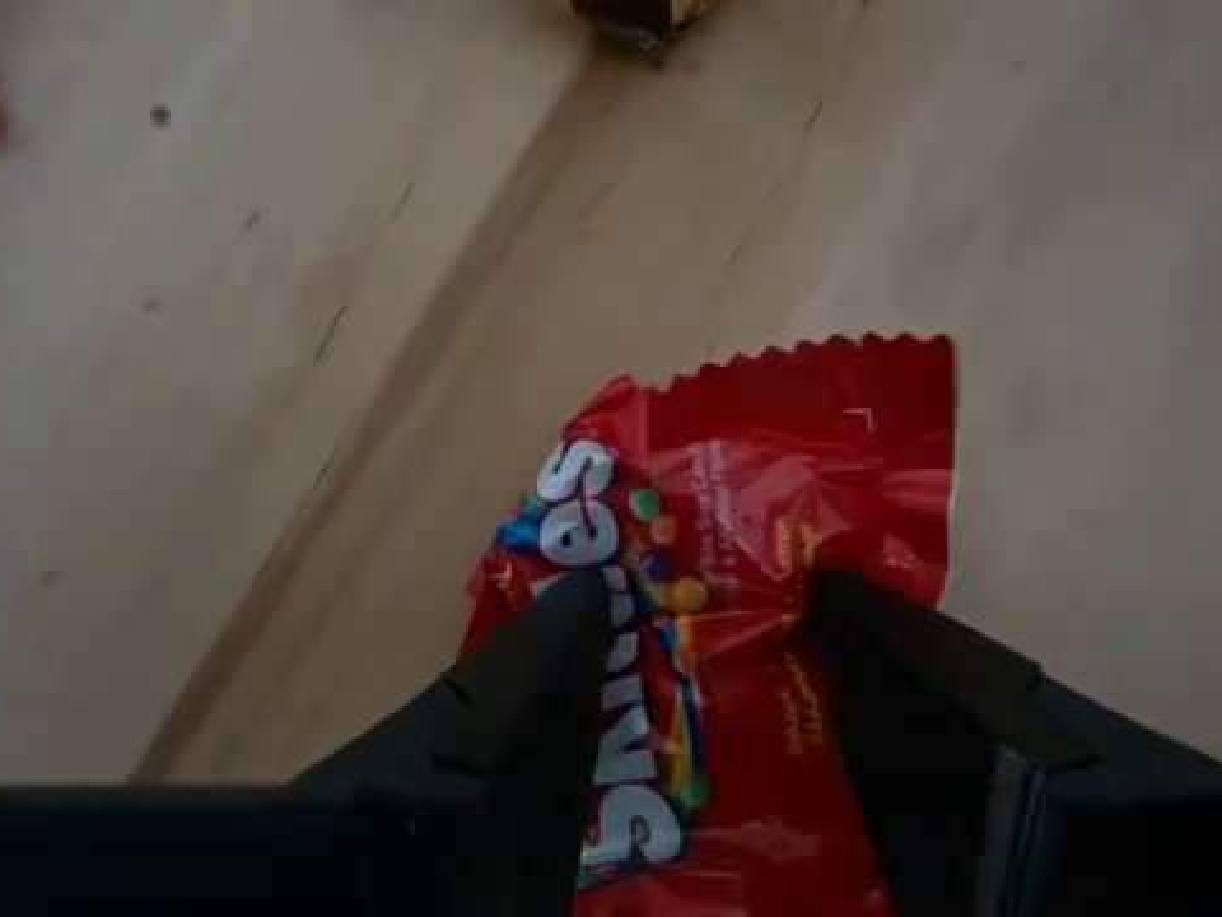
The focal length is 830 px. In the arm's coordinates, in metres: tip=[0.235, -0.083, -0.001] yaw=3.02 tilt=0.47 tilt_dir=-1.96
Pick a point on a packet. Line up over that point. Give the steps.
Packet: at (734, 599)
Going straight down, the gripper lands at: (700, 609)
Gap right in the picture ≈ 0.002 m
Gap up in the picture ≈ 0.001 m
Picture right, in the arm's axes = (cos(yaw), sin(yaw)) = (cos(3.02), sin(3.02)) = (-0.993, 0.121)
Picture up, in the arm's axes = (-sin(yaw), cos(yaw)) = (-0.121, -0.993)
Move = gap right × picture right + gap up × picture up = 0.002 × (-0.993, 0.121) + 0.001 × (-0.121, -0.993) = (-0.002, -0.001) m
New position = tip + move = (0.235, -0.083) + (-0.002, -0.001) = (0.233, -0.084) m
Distance to move = √((-0.002)² + (-0.001)²) = 0.002 m
Already lined up (within 0.02 m)? 0.002 < 0.02, so yes
